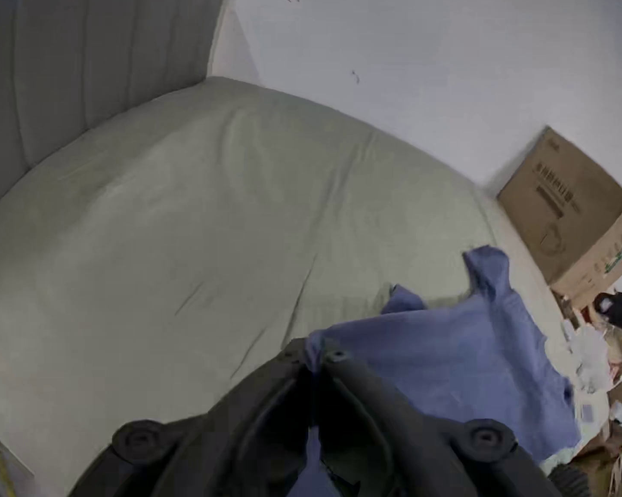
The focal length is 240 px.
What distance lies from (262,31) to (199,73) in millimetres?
294

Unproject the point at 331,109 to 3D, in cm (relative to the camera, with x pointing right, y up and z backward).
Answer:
(8.1, 56.0, -87.9)

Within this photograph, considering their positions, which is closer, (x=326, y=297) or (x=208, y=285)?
(x=208, y=285)

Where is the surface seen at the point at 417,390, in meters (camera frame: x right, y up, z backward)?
(0.125, -0.168, -0.241)

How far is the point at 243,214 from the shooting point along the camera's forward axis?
33.6 cm

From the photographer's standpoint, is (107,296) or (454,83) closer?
(107,296)

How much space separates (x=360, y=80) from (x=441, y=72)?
13.37 inches

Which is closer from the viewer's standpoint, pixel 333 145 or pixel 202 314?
pixel 202 314

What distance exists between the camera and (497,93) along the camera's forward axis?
698 millimetres

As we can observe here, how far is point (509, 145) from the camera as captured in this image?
848 millimetres

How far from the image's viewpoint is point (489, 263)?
17.62 inches

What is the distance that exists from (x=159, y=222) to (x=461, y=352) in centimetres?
45.7

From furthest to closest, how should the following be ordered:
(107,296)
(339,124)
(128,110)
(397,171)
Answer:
(339,124) → (397,171) → (128,110) → (107,296)

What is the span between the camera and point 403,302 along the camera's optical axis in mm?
322

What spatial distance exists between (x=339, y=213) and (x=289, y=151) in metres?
0.20

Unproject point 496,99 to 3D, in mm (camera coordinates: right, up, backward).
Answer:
(802, 633, -718)

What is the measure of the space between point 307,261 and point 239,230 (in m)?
0.10

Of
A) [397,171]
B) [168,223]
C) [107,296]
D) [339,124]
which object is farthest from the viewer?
[339,124]

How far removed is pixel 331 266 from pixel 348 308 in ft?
0.20

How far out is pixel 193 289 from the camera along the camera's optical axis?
24.0 centimetres

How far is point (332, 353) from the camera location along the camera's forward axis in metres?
0.09

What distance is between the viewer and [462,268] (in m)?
0.45

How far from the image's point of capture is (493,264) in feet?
1.46
